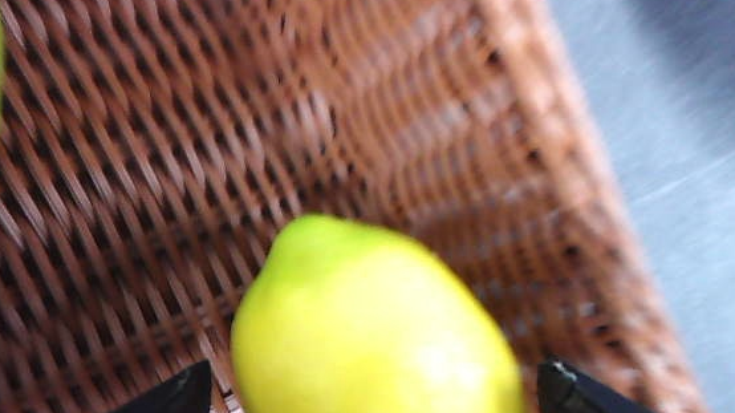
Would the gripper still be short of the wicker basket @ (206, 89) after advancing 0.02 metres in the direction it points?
Yes
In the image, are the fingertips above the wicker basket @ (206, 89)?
No.
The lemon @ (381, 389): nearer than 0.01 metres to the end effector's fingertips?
No
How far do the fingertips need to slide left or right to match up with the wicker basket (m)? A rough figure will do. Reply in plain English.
The lateral move that lines the hand up with the wicker basket is 0.04 metres to the left.
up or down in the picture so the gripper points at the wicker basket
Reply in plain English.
In the gripper's camera frame, the direction toward the wicker basket is up.
